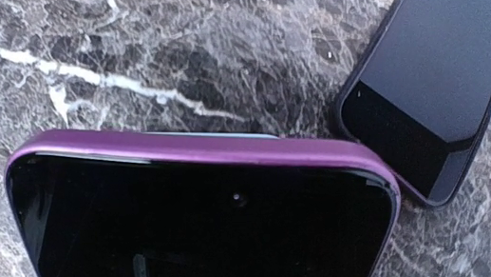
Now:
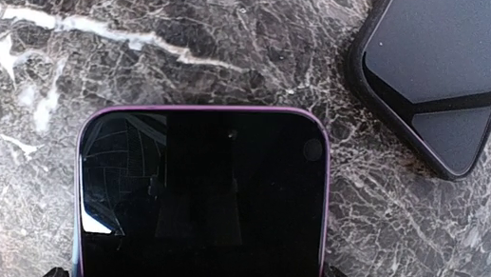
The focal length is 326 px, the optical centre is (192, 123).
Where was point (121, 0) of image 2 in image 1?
[151, 64]
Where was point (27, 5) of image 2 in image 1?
[77, 64]
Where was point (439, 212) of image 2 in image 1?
[423, 239]
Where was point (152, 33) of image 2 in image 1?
[174, 91]
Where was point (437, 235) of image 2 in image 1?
[422, 260]
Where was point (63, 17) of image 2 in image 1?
[106, 76]
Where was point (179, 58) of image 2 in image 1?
[194, 110]
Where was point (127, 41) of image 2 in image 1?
[155, 96]
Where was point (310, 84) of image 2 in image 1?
[299, 130]
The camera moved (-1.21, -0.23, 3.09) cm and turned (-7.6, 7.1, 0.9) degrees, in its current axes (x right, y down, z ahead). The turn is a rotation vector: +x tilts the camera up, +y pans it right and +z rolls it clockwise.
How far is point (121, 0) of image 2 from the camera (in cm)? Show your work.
Same point in image 1: (151, 64)
Lens distortion: too large to triangulate
Depth ≈ 10.8 cm
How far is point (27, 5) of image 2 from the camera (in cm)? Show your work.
Same point in image 1: (77, 64)
Lens distortion: too large to triangulate
Depth ≈ 10.7 cm
